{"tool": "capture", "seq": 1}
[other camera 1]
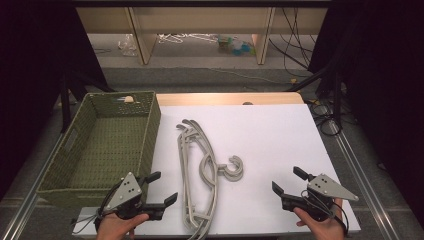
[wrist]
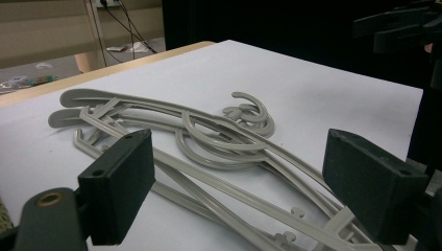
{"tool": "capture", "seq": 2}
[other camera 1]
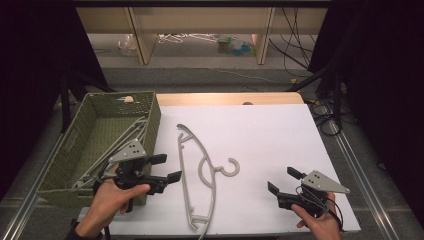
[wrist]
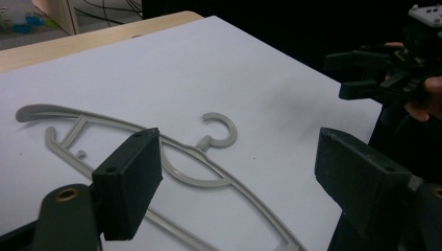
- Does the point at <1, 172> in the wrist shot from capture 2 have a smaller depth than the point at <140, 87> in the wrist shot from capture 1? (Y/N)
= Y
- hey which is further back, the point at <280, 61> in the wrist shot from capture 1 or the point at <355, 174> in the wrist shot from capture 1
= point at <280, 61> in the wrist shot from capture 1
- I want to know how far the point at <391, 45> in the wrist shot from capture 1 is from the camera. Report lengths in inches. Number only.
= 10.2
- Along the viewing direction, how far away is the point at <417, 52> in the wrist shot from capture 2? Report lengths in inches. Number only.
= 11.0
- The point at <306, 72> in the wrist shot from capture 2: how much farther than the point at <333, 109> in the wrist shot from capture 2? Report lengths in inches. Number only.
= 3.0
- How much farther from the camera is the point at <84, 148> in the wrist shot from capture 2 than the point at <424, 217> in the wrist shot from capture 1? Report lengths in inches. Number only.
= 8.7
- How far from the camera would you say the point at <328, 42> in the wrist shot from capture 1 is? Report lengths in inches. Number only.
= 35.6
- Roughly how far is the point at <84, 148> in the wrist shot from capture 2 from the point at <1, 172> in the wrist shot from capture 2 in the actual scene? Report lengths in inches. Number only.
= 3.2
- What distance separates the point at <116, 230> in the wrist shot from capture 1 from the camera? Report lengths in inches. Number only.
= 2.7
